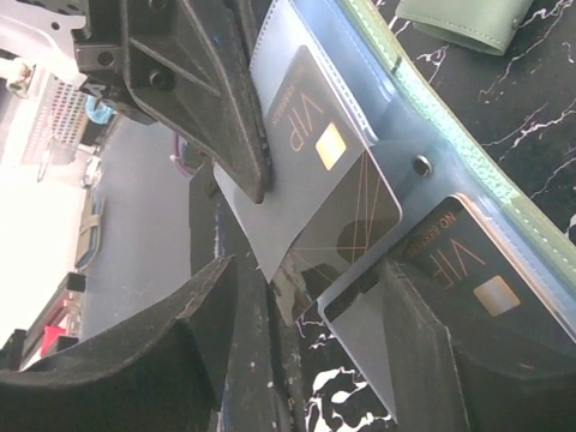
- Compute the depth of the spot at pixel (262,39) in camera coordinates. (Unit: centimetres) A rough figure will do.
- ~15 centimetres
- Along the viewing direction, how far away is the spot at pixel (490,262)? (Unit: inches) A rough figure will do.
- ~5 inches
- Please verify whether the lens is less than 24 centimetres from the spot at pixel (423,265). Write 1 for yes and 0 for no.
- 1
